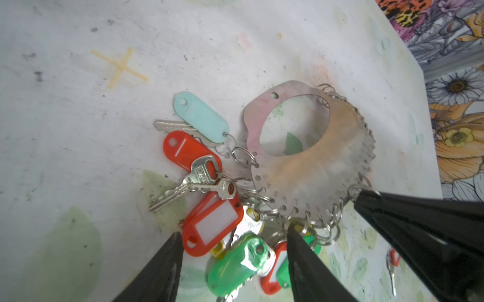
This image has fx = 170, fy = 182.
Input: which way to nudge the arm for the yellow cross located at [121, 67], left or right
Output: Confirmed: left.
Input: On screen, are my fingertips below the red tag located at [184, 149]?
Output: Yes.
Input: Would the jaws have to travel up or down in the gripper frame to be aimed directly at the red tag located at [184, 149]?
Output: The gripper should go up.
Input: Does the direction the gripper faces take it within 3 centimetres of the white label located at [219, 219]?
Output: Yes.
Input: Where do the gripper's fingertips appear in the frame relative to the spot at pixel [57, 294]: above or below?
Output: In the frame, the gripper's fingertips are above the spot at pixel [57, 294].
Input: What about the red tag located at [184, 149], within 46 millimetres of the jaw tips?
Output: No.
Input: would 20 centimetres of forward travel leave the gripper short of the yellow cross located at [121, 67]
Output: No.
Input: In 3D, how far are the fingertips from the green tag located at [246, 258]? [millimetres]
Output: roughly 38 millimetres
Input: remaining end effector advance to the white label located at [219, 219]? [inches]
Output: Roughly 1.0 inches ahead of the tips.
